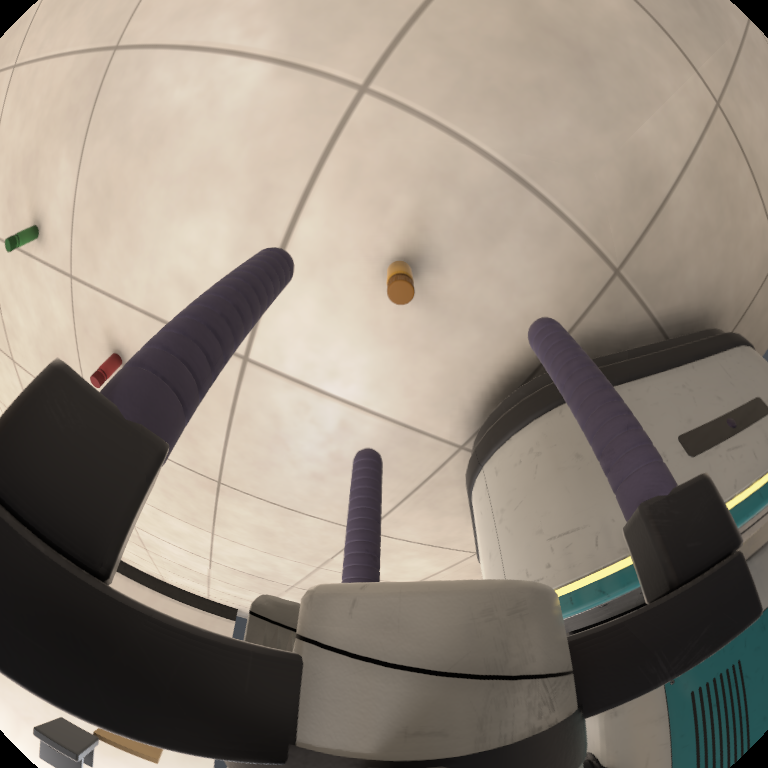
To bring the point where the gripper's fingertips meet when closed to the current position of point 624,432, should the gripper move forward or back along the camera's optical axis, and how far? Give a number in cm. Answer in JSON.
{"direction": "back", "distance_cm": 7.4}

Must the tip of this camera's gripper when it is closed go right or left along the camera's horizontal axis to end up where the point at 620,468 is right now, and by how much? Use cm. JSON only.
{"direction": "right", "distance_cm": 5.4}

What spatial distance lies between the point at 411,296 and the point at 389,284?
0.019 metres

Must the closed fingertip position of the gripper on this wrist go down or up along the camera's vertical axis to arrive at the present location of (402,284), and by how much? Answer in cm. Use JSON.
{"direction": "up", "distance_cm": 6.2}

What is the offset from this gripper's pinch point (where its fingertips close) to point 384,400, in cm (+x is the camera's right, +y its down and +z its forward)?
(-0.6, 3.1, 22.4)

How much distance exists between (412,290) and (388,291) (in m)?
0.018

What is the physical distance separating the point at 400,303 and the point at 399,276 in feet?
0.069

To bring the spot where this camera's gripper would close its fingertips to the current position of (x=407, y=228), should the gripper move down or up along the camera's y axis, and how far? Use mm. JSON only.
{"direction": "up", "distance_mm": 123}

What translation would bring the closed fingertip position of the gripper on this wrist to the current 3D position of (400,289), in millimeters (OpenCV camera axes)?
(6, -59, 84)

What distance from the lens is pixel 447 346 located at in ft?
1.043

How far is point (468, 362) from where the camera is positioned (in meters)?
0.329

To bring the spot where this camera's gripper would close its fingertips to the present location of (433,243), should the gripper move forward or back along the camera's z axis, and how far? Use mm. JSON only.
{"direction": "forward", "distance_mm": 113}

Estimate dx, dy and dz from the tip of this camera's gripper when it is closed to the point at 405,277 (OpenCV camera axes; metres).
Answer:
(0.010, -0.069, 0.085)

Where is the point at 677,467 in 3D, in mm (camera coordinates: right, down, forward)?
(216, 61, 151)

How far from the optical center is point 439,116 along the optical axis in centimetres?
18.3

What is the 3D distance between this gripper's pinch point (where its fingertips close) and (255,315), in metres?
0.076

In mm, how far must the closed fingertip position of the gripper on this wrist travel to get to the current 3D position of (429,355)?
190

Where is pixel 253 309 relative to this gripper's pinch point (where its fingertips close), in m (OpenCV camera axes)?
(-0.041, -0.008, -0.066)

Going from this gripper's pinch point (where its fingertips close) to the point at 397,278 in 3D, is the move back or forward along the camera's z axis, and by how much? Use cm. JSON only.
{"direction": "forward", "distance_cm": 8.4}

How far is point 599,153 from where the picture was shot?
0.596 ft
